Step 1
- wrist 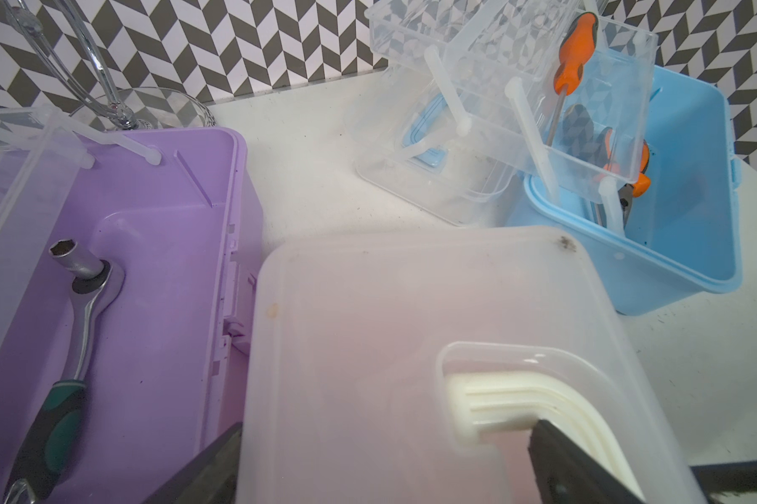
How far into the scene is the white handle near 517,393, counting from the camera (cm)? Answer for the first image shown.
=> 9.4 cm
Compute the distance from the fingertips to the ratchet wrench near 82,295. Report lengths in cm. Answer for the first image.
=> 25.1 cm
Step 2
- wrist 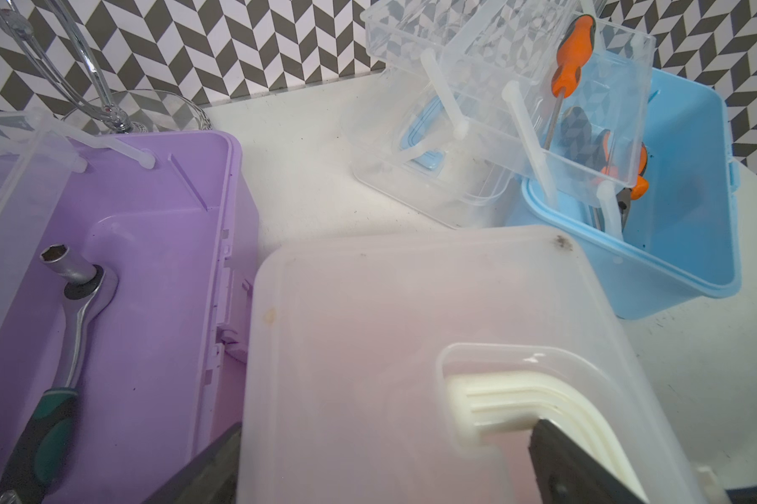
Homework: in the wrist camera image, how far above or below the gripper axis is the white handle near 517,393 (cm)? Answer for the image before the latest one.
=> Up 1.0 cm
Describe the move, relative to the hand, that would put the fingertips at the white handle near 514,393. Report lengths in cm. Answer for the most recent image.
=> Right 4.3 cm / up 1.7 cm / back 0.3 cm
